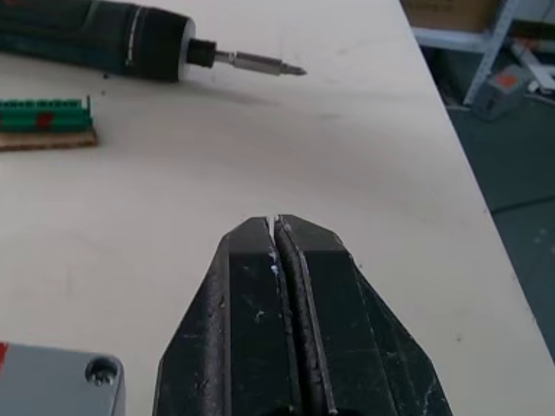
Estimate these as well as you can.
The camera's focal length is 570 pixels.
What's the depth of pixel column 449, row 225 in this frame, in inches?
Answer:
About 10.8 in
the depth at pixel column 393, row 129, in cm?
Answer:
About 32.5 cm
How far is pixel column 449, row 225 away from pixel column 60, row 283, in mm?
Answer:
About 176 mm
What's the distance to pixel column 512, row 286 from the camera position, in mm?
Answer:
About 254 mm
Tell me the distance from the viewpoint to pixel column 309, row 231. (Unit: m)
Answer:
About 0.084 m
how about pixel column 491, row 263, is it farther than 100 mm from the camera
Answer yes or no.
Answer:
Yes
